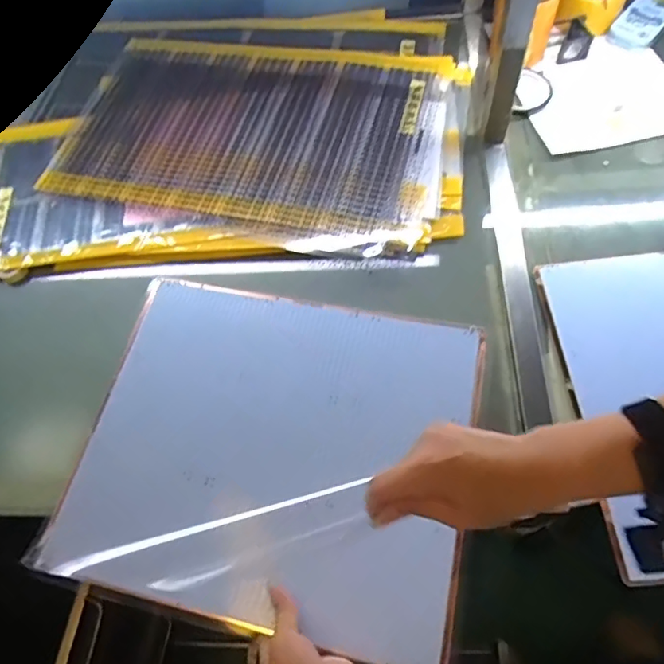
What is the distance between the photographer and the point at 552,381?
57.5 centimetres

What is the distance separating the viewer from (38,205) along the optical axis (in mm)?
729

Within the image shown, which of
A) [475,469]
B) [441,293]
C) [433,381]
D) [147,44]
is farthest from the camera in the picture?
[147,44]

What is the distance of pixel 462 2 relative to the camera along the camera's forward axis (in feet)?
2.753

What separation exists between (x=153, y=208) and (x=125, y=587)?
0.458 metres

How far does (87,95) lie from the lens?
2.702ft

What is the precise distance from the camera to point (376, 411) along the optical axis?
0.568 metres

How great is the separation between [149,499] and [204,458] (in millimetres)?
68

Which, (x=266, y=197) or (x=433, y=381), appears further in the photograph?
(x=266, y=197)

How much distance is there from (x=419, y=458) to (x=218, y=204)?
1.552ft

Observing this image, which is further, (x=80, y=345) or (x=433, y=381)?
(x=80, y=345)

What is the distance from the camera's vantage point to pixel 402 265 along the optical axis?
2.117 feet

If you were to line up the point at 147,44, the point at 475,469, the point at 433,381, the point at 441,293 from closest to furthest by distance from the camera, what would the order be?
the point at 475,469 → the point at 433,381 → the point at 441,293 → the point at 147,44

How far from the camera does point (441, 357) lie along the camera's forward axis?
590 millimetres

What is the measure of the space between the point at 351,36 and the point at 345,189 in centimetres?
30.7

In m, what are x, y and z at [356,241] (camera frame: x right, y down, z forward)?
(0.030, -0.111, 0.654)

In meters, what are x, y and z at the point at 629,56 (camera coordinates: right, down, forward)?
(0.439, -0.406, 0.783)

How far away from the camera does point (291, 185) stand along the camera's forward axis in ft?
2.291

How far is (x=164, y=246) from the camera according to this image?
0.680 m

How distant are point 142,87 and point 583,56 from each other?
0.661 metres

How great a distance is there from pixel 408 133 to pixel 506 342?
0.327 metres

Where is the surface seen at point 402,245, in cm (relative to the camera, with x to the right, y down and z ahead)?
(8.6, -10.6, 64.9)

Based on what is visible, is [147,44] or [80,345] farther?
[147,44]
